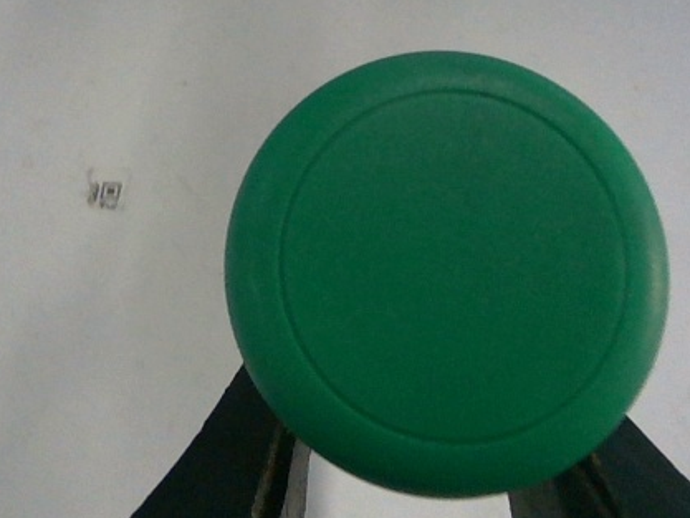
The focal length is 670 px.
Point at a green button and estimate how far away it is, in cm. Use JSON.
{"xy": [449, 259], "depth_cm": 6.2}
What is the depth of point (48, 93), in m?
0.304
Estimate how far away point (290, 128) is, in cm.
6.6
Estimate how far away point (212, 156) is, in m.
0.289
